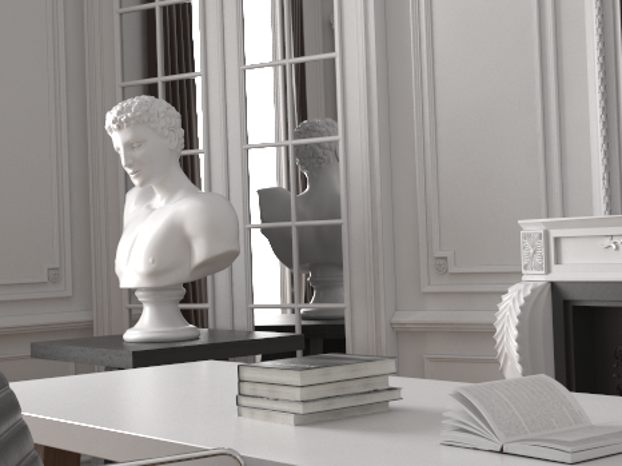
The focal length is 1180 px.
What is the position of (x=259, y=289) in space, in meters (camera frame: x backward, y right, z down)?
(-4.92, -0.21, 0.23)

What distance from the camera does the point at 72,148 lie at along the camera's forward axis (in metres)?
5.49

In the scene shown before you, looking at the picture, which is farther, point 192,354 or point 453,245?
point 453,245

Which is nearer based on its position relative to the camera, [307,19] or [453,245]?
[453,245]

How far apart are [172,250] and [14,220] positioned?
1297mm

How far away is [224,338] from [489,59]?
1.43 m

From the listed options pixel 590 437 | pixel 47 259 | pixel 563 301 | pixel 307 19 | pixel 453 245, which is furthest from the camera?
pixel 47 259

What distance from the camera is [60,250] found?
17.9 feet

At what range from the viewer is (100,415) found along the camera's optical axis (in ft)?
8.05

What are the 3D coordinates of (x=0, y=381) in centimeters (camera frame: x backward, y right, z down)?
(-178, -46, 22)

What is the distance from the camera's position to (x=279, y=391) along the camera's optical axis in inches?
88.8

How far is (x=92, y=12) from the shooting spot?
17.8 ft

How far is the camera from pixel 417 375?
456cm

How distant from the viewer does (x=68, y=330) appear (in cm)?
546

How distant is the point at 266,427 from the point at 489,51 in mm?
2510

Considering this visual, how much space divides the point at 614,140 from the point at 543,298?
2.14 ft

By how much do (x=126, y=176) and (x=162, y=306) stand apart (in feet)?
3.63

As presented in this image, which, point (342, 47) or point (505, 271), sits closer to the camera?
point (505, 271)

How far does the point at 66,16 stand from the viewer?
5.49m

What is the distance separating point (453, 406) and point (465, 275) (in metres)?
2.52

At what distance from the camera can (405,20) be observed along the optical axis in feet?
15.0

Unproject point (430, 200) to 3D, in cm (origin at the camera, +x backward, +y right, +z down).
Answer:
(-451, 46, -12)

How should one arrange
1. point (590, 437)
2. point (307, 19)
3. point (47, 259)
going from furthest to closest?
1. point (47, 259)
2. point (307, 19)
3. point (590, 437)
